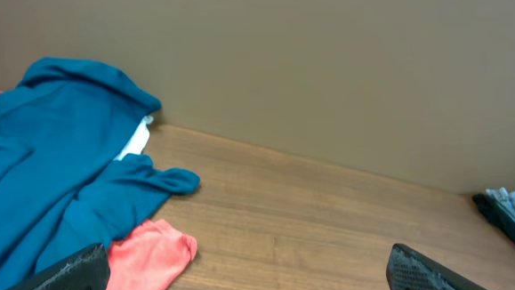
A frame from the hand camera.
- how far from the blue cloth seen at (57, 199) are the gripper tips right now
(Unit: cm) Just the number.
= 27.9
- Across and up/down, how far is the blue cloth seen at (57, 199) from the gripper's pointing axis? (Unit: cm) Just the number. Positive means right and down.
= (-19.7, 9.7)
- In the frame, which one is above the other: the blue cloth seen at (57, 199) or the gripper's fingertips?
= the blue cloth seen at (57, 199)
